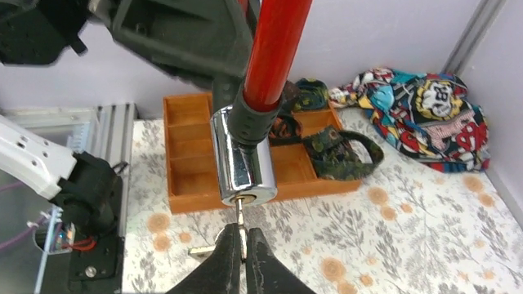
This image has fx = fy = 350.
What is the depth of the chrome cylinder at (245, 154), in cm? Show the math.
Physical size ~ 2.4 cm
Edge pixels: (215, 159), (270, 151)
Apparent size = sqrt((270 - 215)**2 + (159 - 151)**2) = 56 px
Depth = focal length * physical size / apparent size = 350 * 2.4 / 56 = 15.0 cm
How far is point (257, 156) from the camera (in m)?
0.15
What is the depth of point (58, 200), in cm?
48.5
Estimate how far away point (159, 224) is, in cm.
61.0
